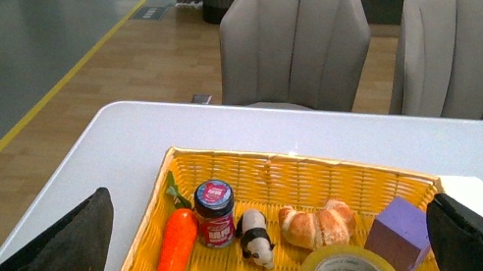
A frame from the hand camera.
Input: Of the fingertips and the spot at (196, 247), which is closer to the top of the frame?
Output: the fingertips
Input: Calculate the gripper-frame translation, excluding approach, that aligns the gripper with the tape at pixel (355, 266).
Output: right: 13.1 cm, then down: 28.6 cm
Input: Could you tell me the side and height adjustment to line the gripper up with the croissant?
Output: right: 10.7 cm, then down: 27.2 cm
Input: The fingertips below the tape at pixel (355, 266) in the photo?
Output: no
